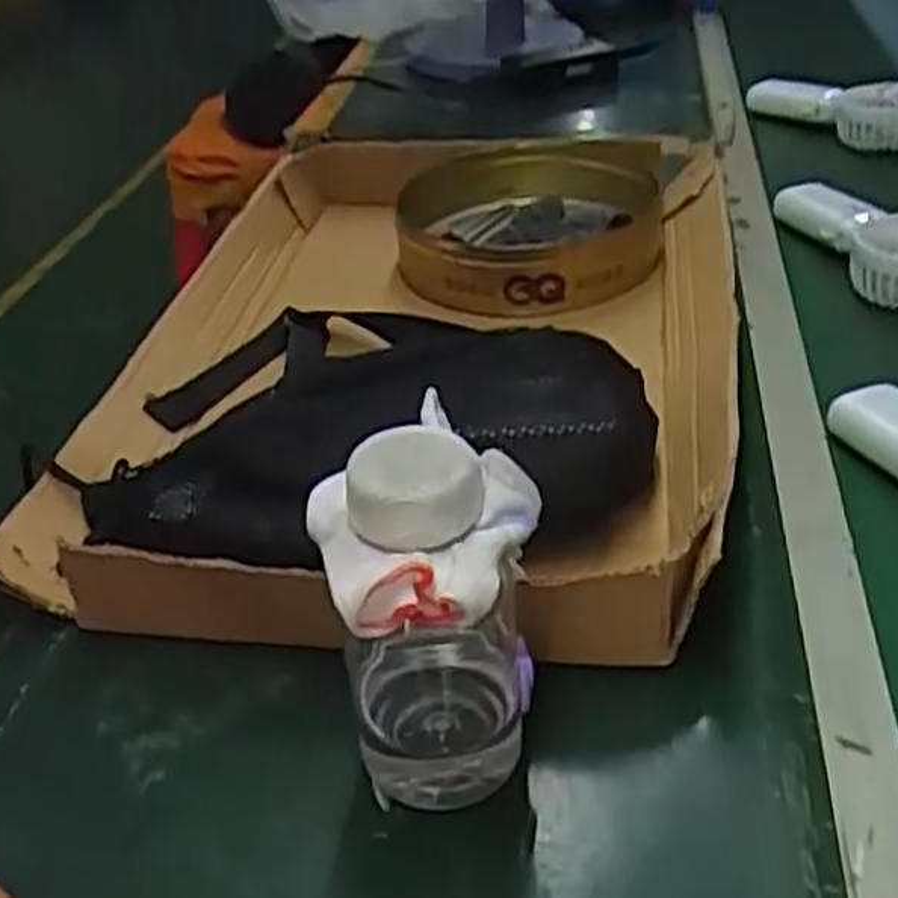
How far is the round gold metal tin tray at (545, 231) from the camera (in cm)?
80.2
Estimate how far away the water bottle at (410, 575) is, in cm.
38.2
